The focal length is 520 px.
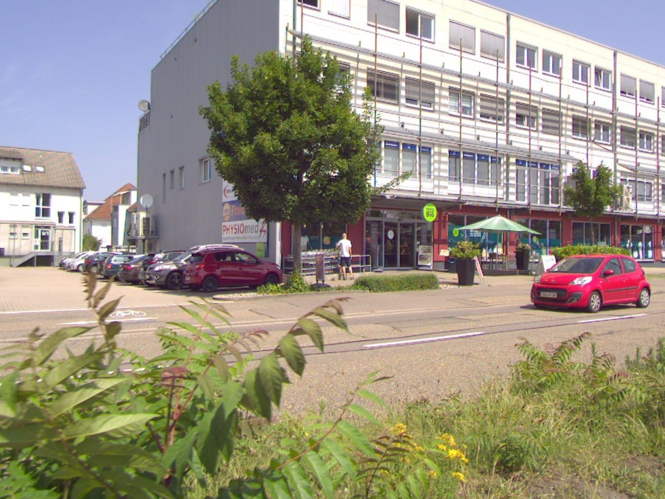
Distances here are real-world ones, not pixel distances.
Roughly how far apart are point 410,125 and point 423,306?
47.2 ft

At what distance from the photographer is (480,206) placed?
1155 inches

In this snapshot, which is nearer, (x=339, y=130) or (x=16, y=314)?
(x=16, y=314)

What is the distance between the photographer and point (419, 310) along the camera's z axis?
13127mm

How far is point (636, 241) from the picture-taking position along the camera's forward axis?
127 ft

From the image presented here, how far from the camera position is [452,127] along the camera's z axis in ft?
92.2

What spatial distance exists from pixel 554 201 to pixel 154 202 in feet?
86.3

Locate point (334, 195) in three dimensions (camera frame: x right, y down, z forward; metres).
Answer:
(0.01, -1.52, 15.41)

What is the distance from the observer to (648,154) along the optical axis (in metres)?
39.5

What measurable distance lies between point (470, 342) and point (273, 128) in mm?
8682

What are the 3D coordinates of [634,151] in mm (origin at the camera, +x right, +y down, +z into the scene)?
(21042, -6652, 38460)

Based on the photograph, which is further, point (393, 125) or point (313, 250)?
point (393, 125)

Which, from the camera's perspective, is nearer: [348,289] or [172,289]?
[348,289]

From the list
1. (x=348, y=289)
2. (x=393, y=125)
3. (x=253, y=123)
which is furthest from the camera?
(x=393, y=125)

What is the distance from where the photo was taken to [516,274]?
24906 mm

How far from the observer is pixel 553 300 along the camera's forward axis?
48.1ft

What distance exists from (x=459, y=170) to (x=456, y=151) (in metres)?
1.00

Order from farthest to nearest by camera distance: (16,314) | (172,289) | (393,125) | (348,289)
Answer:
(393,125)
(172,289)
(348,289)
(16,314)

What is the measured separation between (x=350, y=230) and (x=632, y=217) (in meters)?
24.5

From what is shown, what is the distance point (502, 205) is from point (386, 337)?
23.3 meters

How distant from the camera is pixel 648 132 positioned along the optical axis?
39675 mm

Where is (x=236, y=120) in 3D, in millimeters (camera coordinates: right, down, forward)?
(-2779, -3556, 14742)

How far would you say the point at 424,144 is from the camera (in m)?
27.1
